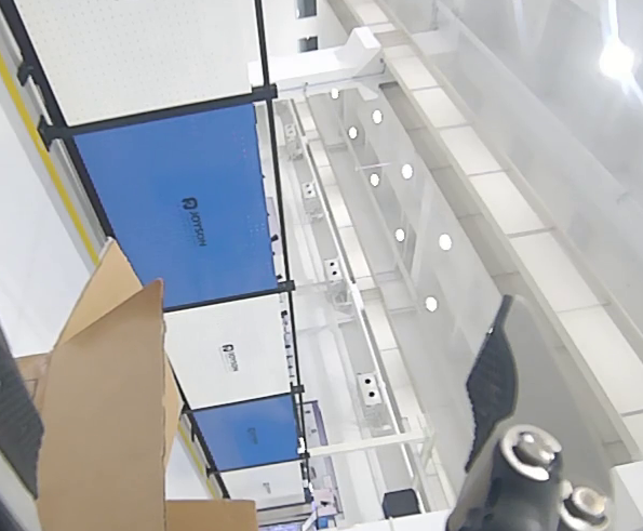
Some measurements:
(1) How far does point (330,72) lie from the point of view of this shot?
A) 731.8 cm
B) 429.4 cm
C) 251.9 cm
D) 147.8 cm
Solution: A) 731.8 cm
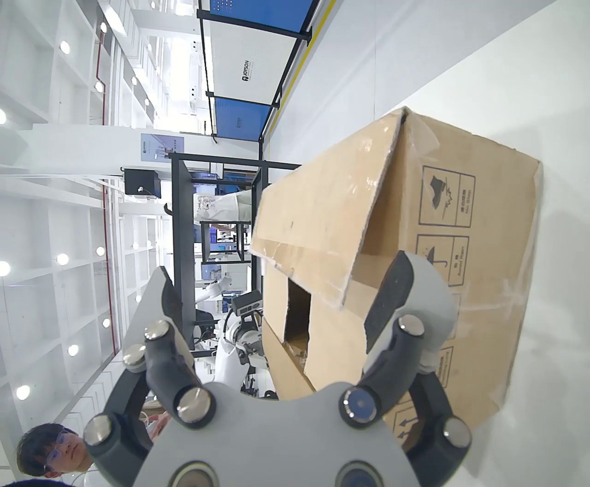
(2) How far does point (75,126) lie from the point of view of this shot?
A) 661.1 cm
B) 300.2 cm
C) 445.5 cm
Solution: B) 300.2 cm
